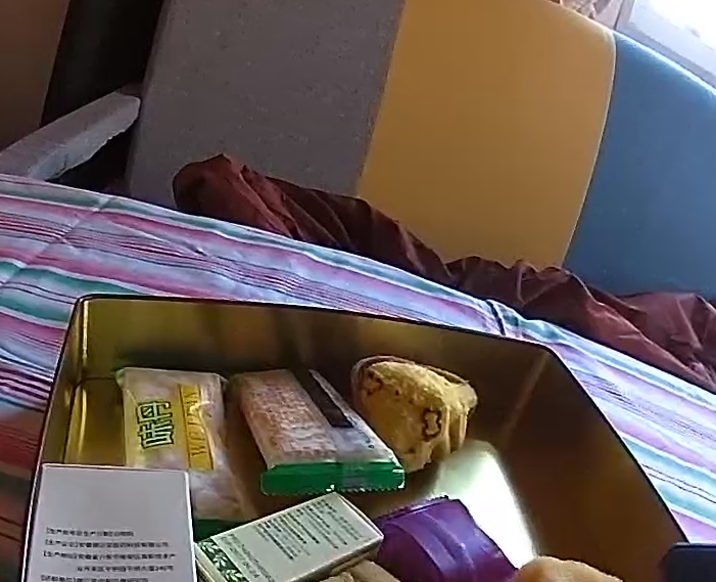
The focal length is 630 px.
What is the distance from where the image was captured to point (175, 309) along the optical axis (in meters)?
0.30

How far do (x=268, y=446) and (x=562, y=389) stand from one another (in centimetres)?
18.8

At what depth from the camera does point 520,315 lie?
567mm

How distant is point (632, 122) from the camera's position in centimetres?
102.4

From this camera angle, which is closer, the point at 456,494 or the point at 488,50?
the point at 456,494

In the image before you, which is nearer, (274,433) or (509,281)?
(274,433)

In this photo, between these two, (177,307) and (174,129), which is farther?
(174,129)

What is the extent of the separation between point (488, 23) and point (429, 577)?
38.33 inches

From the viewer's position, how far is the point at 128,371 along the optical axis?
0.29 m

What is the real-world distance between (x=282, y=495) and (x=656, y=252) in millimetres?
1021

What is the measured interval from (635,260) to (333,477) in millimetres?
992

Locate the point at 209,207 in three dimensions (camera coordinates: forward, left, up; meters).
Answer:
(0.569, 0.133, 0.080)

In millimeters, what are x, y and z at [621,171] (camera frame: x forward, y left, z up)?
(1036, -467, 230)

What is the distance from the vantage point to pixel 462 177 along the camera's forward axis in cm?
102.2

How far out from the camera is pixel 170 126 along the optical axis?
98.4 centimetres

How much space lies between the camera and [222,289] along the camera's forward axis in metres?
0.42

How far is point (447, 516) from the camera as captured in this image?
0.789 ft

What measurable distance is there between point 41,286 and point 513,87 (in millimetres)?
851

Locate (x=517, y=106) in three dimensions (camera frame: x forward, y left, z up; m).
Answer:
(1.003, -0.271, 0.314)

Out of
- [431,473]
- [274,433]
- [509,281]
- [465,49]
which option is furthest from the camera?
[465,49]

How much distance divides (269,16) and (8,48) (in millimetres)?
639

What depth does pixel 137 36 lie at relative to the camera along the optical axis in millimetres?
1007

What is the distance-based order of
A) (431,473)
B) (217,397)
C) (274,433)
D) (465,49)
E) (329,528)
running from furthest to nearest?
(465,49) → (431,473) → (217,397) → (274,433) → (329,528)
